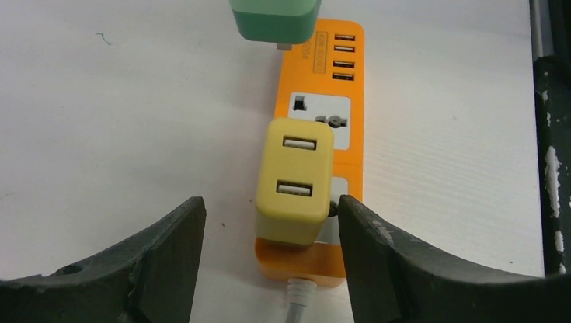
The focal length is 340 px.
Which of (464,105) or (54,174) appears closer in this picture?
(54,174)

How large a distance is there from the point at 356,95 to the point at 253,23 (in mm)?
97

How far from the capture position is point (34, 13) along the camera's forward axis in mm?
254

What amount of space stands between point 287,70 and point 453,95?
0.386 feet

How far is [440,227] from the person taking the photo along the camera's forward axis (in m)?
0.19

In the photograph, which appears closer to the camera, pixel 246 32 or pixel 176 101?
pixel 246 32

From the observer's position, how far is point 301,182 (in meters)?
0.12

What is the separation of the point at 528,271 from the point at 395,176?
3.27 inches

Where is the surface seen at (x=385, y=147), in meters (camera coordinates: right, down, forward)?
(0.062, -0.009, 0.210)

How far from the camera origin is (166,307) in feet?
0.31

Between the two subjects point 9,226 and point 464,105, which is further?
point 464,105

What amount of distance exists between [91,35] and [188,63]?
81 millimetres

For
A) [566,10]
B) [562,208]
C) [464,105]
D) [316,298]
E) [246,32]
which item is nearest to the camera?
[246,32]

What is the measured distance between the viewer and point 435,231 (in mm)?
188

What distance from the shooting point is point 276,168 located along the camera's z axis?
118 millimetres

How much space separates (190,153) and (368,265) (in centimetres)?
13.6

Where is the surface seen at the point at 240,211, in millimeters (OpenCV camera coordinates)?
(-26, 28, 189)

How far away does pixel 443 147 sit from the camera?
0.694ft

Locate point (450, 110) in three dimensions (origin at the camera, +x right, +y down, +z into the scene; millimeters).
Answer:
(109, -34, 224)

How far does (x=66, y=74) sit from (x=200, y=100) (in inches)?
3.87

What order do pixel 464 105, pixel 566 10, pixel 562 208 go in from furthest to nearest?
pixel 566 10
pixel 464 105
pixel 562 208

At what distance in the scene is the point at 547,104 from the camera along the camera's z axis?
0.748 ft

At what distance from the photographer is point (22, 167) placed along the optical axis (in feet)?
0.65
